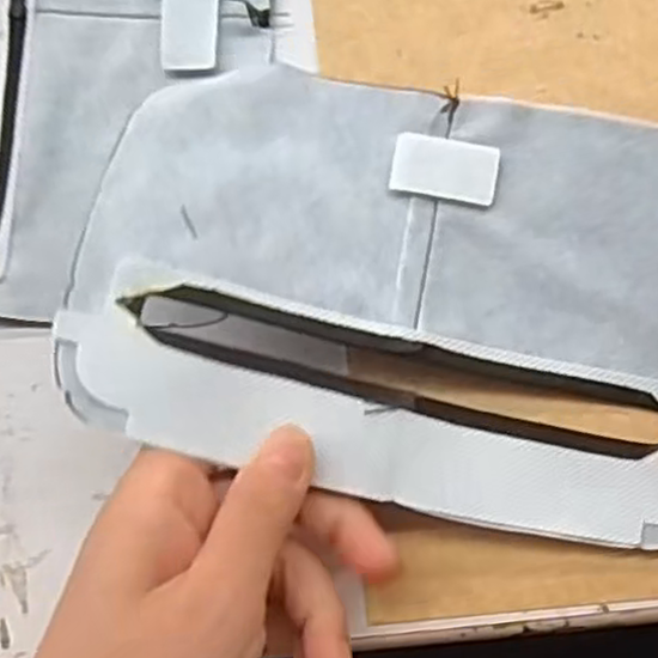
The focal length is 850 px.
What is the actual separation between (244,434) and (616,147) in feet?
0.475

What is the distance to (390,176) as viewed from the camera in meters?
0.273

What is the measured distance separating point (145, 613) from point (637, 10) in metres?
0.231

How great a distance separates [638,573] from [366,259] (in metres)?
0.127

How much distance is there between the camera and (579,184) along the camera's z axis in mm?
267

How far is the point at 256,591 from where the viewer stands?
21.4cm

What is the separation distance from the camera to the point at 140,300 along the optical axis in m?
0.250

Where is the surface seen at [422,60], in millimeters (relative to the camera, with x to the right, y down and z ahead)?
(32, -85, 285)

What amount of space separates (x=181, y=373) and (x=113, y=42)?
12.7 centimetres

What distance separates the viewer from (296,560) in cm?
24.5

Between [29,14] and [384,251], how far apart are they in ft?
0.470

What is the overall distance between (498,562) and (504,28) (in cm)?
17.1

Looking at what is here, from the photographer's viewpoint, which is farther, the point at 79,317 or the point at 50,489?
the point at 50,489

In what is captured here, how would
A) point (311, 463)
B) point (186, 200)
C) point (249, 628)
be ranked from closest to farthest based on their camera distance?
1. point (249, 628)
2. point (311, 463)
3. point (186, 200)

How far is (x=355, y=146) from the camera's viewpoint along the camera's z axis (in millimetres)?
279

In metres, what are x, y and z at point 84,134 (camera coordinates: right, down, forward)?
(-0.078, -0.062, 0.306)

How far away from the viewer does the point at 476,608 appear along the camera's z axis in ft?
0.829

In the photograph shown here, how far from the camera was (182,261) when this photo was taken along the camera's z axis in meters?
0.257

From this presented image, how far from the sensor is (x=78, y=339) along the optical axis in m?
0.242

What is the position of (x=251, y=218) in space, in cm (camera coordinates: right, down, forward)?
(-2.1, -3.2, 26.7)

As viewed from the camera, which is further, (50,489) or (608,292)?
(50,489)

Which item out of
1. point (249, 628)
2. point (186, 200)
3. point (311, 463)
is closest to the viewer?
point (249, 628)

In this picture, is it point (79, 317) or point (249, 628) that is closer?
point (249, 628)
